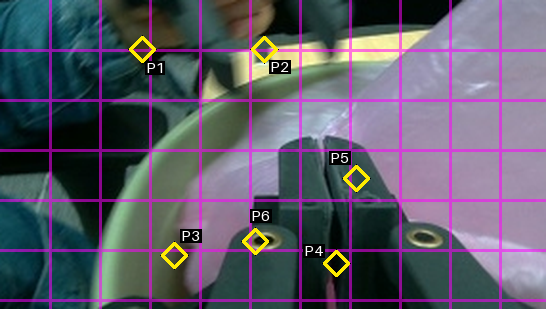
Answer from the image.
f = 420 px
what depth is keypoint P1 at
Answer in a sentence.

The range from the camera to keypoint P1 is 29.8 cm.

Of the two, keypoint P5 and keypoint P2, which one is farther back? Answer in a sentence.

Between keypoint P5 and keypoint P2, the more distant from the lens is keypoint P2.

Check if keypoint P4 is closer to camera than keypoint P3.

Yes.

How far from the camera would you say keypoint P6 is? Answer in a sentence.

Relative to the camera, keypoint P6 sits at a depth of 7.1 cm.

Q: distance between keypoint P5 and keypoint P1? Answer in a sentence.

The 3D distance between keypoint P5 and keypoint P1 comes to 25.2 cm.

